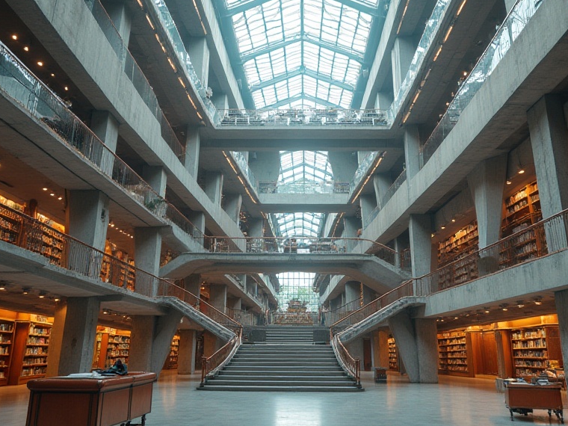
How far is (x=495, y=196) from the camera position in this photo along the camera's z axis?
16498mm

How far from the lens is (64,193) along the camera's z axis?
1806 centimetres

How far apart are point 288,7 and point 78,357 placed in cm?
2457

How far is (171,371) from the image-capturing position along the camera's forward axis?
3064 centimetres

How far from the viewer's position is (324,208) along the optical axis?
39.7 metres

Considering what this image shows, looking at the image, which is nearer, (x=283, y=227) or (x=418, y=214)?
(x=418, y=214)

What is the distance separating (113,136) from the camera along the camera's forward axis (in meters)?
18.0

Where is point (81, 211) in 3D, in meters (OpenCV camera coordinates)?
(-6.83, -0.09, 16.79)

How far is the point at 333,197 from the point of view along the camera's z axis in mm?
39253

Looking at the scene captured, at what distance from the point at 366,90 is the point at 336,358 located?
21412 mm

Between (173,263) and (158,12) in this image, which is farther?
(173,263)

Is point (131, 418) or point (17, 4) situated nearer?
point (131, 418)

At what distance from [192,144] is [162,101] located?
116 inches

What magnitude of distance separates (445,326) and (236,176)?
1762 centimetres

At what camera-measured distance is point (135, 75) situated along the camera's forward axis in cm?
1980

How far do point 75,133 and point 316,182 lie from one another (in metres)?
25.8

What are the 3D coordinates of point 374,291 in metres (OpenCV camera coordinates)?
(5.92, 5.02, 31.79)

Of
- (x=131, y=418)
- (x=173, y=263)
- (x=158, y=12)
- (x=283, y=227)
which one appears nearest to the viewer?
(x=131, y=418)

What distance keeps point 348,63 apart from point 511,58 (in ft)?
80.6

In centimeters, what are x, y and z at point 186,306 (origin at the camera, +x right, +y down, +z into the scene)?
(-417, 397, 2142)

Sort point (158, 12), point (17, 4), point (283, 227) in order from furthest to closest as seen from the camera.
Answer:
point (283, 227) → point (158, 12) → point (17, 4)

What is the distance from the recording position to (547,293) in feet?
39.8

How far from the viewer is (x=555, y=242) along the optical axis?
1182cm
